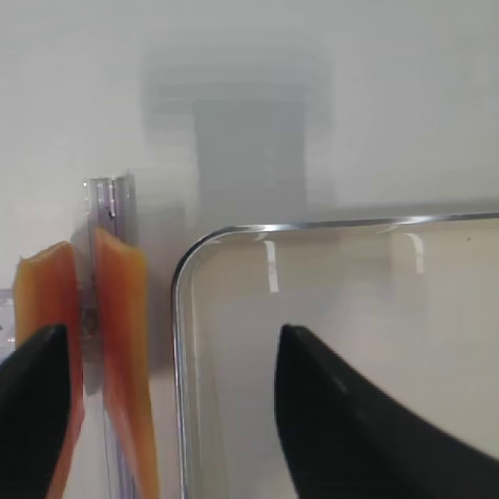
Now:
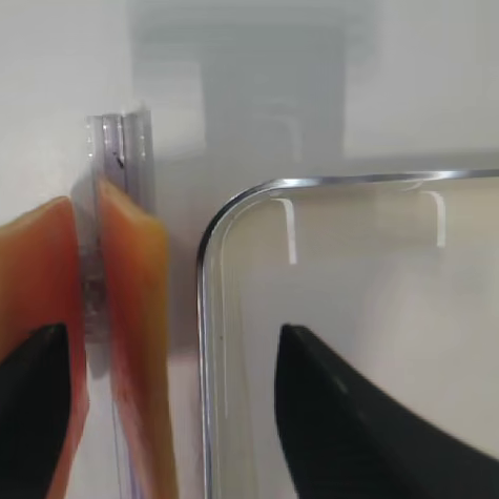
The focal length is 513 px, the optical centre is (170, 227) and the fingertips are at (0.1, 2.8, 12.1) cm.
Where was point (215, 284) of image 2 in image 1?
[188, 311]
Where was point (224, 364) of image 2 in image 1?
[196, 380]
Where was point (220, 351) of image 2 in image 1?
[192, 370]
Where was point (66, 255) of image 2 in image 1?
[69, 288]
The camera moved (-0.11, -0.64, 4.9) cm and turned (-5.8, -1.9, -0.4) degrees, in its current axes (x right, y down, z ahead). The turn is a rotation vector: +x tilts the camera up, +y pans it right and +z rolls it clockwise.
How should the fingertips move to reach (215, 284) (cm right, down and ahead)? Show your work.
In image 1: (188, 311)
Lens distortion: small
Corrected for the turn = (188, 311) rotated by (5.8, 1.9, 0.4) degrees = (204, 259)
Parallax in y = 259 − 284 = -25 px
Pixels from centre = 259 − 227 = 32 px
Depth = (focal length × move down − pixels from centre × move ahead) ÷ parallax = (513 × (-0.64) − 32 × 4.9) ÷ (-25) = (-328.32 − 156.8) ÷ (-25) = -485.12 ÷ (-25) = 19.4 cm
Right of the camera = (x − centre x) × depth ÷ focal length = (215 − 170) × 19.4 ÷ 513 = 1.7 cm
Down from the camera = (y − centre y) × depth ÷ focal length = (284 − 227) × 19.4 ÷ 513 = 2.2 cm
Offset = (right, down, depth) − fingertips = (1.7, 2.2, 19.4) − (0.1, 2.8, 12.1) = (1.6, -0.6, 7.3) cm
Between the fingers? no
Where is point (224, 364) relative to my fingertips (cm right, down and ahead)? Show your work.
In image 1: (196, 380)
Lens distortion: small
Corrected for the turn = (196, 380) rotated by (5.8, 1.9, 0.4) degrees = (211, 325)
Parallax in y = 325 − 364 = -39 px
Pixels from centre = 325 − 227 = 98 px
Depth = (focal length × move down − pixels from centre × move ahead) ÷ parallax = (513 × (-0.64) − 98 × 4.9) ÷ (-39) = (-328.32 − 480.2) ÷ (-39) = -808.52 ÷ (-39) = 20.7 cm
Right of the camera = (x − centre x) × depth ÷ focal length = (224 − 170) × 20.7 ÷ 513 = 2.2 cm
Down from the camera = (y − centre y) × depth ÷ focal length = (364 − 227) × 20.7 ÷ 513 = 5.5 cm
Offset = (right, down, depth) − fingertips = (2.2, 5.5, 20.7) − (0.1, 2.8, 12.1) = (2.1, 2.7, 8.6) cm
Between the fingers? no
